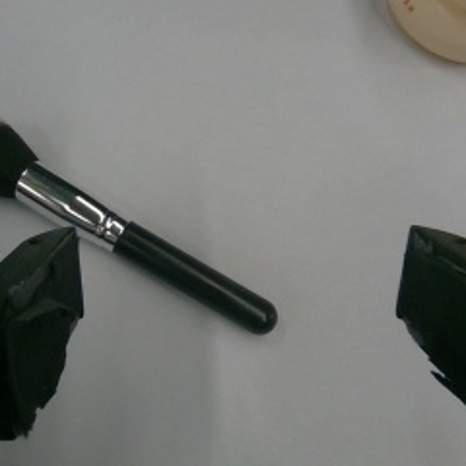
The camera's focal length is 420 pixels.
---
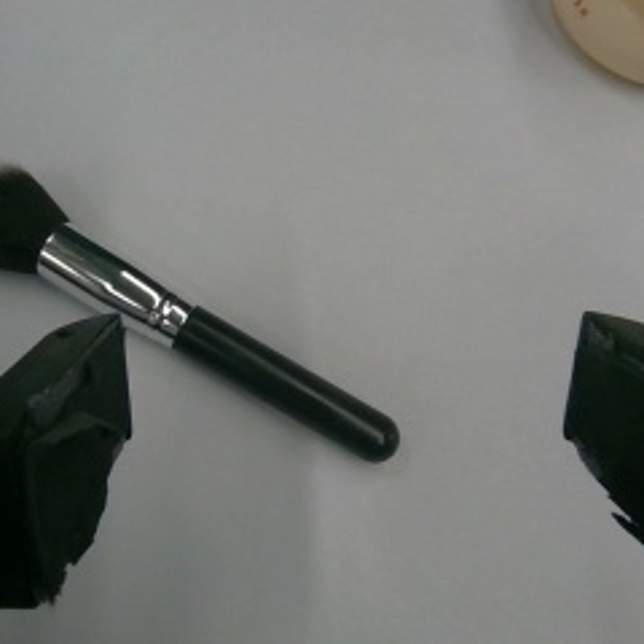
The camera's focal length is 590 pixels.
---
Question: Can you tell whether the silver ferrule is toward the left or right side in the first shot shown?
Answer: left

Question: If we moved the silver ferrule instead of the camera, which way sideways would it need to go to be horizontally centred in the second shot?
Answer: right

